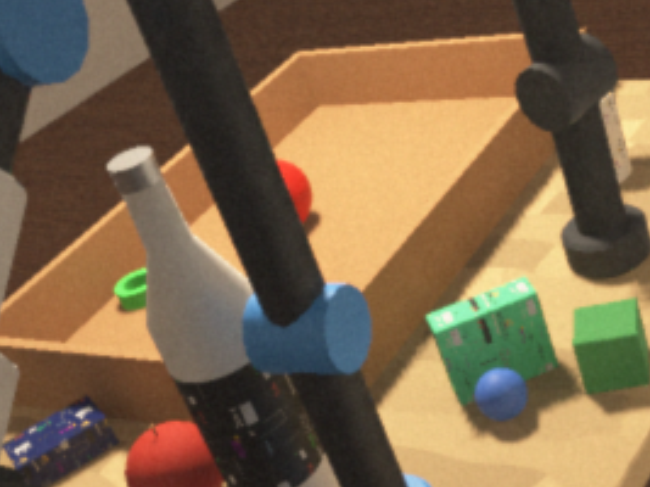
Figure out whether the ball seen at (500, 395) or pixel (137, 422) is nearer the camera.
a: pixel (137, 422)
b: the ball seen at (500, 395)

b

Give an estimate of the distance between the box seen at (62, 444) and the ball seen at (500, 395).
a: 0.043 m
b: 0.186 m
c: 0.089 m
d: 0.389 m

d

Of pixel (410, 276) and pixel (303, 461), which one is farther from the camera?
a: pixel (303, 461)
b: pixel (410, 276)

b

